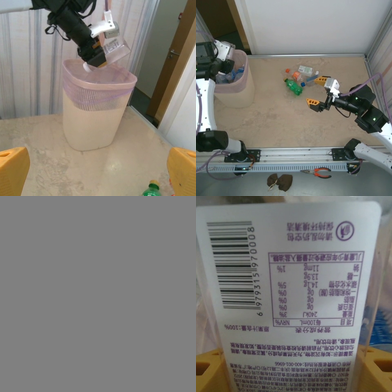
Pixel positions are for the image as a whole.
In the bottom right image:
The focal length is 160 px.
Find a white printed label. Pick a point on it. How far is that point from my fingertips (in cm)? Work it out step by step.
Where the fingertips would meet: at (290, 351), depth: about 9.4 cm
White printed label: at (291, 277), depth: about 5.2 cm
Forward = object depth - fingertip depth = 5.2 - 9.4 = -4.2 cm
Right of the fingertips: about 0.0 cm
Down from the fingertips: about -3.9 cm
Distance = sqrt(forward^2 + right^2 + down^2) = sqrt((-4.2)^2 + 0.0^2 + (-3.9)^2) = 5.7 cm
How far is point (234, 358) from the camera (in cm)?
6.4
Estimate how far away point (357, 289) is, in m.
0.05
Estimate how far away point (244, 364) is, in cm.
6.4
